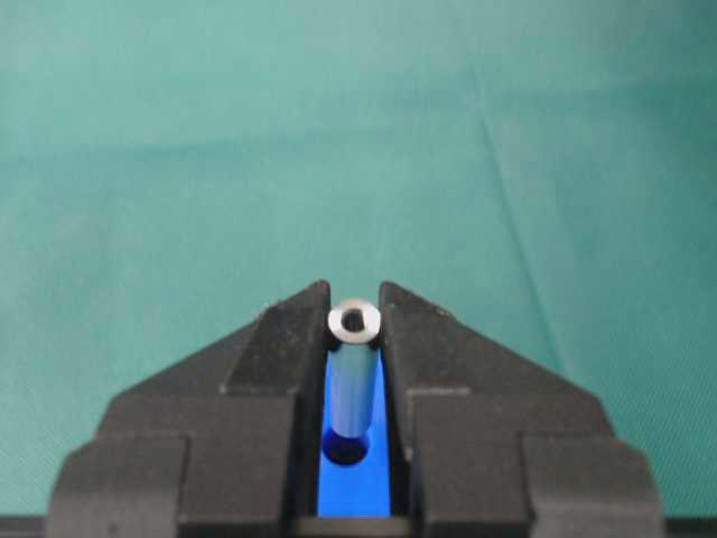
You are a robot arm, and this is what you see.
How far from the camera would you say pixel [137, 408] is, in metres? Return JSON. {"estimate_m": 0.091}
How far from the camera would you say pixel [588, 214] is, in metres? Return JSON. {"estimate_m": 0.306}
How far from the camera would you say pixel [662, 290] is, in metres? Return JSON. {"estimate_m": 0.286}
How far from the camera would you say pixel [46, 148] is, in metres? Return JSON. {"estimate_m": 0.328}
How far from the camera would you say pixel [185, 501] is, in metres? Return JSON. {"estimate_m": 0.078}
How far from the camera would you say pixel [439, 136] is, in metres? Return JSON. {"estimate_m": 0.330}
